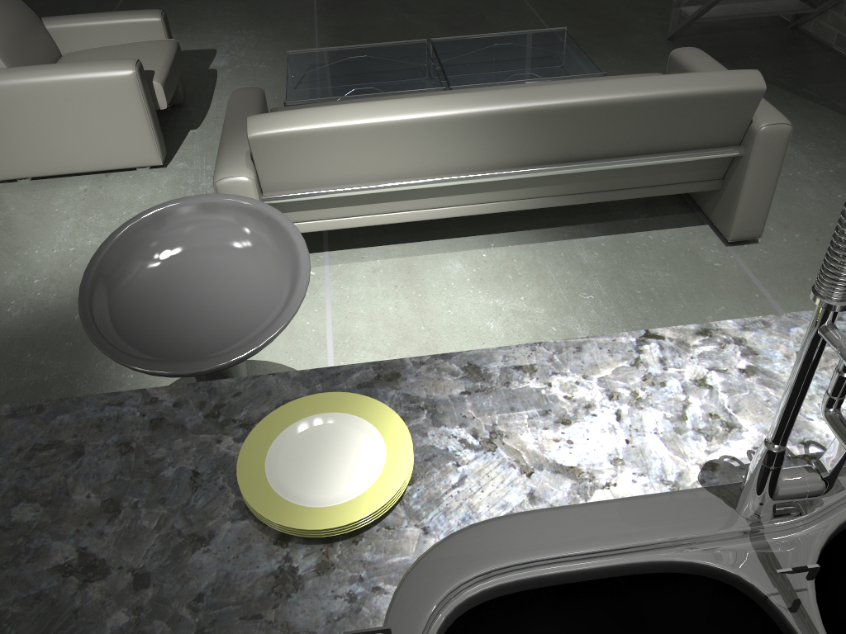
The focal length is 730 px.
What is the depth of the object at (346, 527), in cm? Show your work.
Opposite edges: (247, 507), (410, 477)
Physical size ≈ 20.6 cm
Size in the image = √((410 − 247)² + (507 − 477)²) = 166 px
Distance = focal length × physical size / size in the image = 730 × 20.6 / 166 = 90.6 cm
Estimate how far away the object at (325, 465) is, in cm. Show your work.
Opposite edges: (237, 464), (413, 464)
Physical size ≈ 21.9 cm
Size in the image = 413 − 237 = 176 px
Distance = focal length × physical size / size in the image = 730 × 21.9 / 176 = 90.8 cm
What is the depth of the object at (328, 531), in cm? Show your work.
Opposite edges: (248, 507), (410, 477)
Physical size ≈ 20.7 cm
Size in the image = √((410 − 248)² + (507 − 477)²) = 165 px
Distance = focal length × physical size / size in the image = 730 × 20.7 / 165 = 91.6 cm
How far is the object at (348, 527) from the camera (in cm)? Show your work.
Opposite edges: (247, 505), (411, 475)
Physical size ≈ 20.8 cm
Size in the image = √((411 − 247)² + (505 − 475)²) = 167 px
Distance = focal length × physical size / size in the image = 730 × 20.8 / 167 = 90.9 cm
